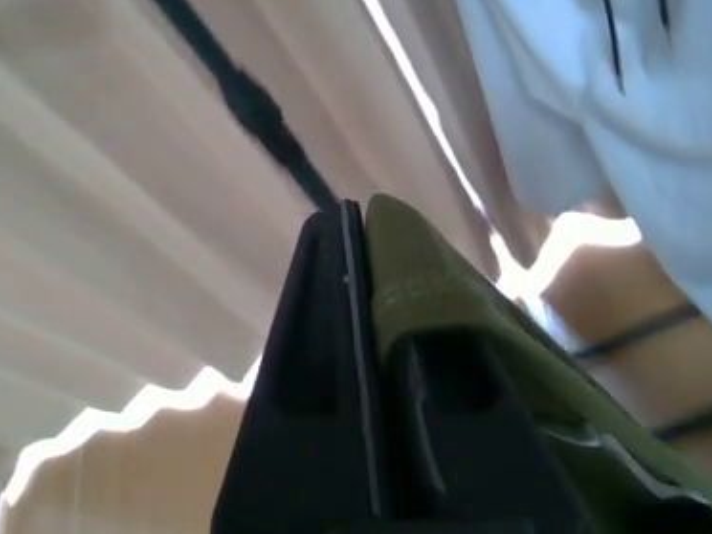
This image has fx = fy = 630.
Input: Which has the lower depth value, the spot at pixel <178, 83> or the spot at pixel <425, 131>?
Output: the spot at pixel <178, 83>
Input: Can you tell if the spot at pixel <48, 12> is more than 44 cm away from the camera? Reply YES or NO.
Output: YES
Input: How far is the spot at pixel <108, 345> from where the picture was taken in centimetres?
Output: ~117.1 cm
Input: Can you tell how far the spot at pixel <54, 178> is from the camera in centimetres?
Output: ~83.1 cm
